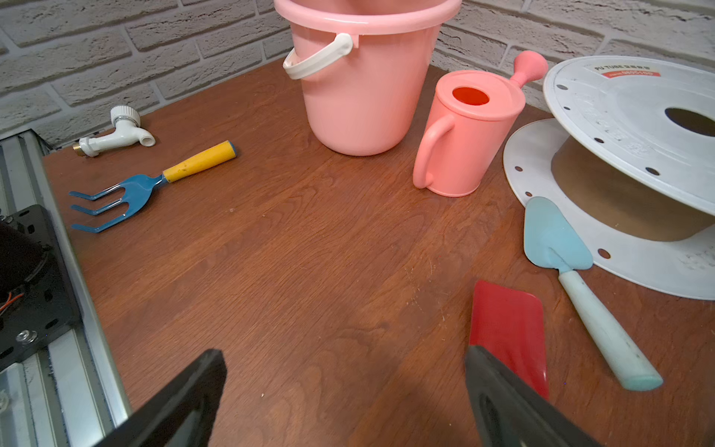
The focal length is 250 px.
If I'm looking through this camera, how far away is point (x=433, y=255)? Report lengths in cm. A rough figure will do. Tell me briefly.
The estimated depth of point (x=433, y=255) from the camera is 30 cm.
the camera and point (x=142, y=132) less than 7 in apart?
no
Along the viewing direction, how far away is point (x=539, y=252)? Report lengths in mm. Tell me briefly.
From where the picture was taken, point (x=539, y=252) is about 290 mm away.
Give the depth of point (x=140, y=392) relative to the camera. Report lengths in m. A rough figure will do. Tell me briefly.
The camera is separated from point (x=140, y=392) by 0.22 m.
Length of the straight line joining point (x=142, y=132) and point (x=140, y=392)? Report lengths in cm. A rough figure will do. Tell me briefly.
Between point (x=142, y=132) and point (x=140, y=392), the distance is 36 cm.
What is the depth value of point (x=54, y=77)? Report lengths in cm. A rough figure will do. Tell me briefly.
Seen from the camera, point (x=54, y=77) lies at a depth of 43 cm.
